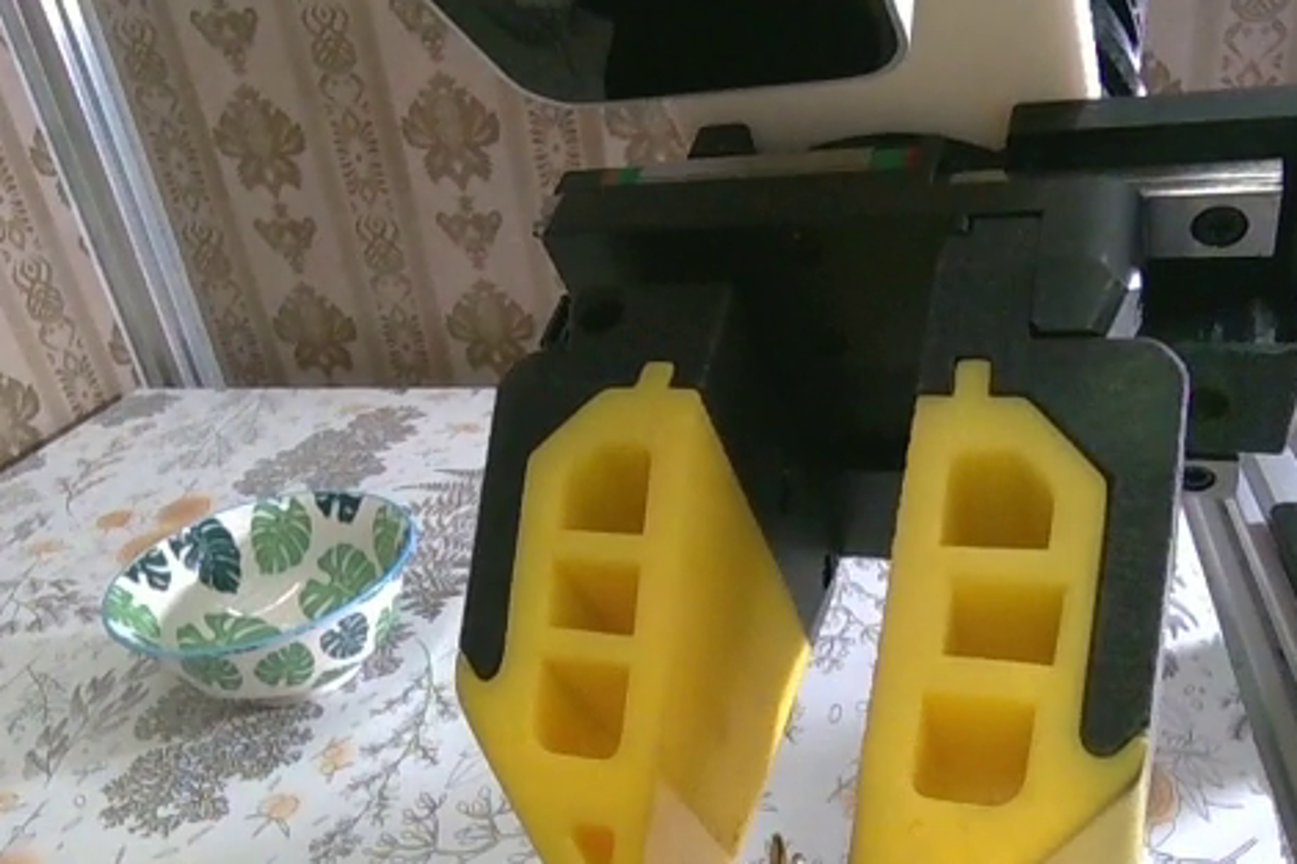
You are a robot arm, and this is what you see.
> teleop here, will the green-patterned bowl fit between the pads at 7 in open?
yes
> Quick one: depth of the green-patterned bowl, in inches? Round it.
19 in
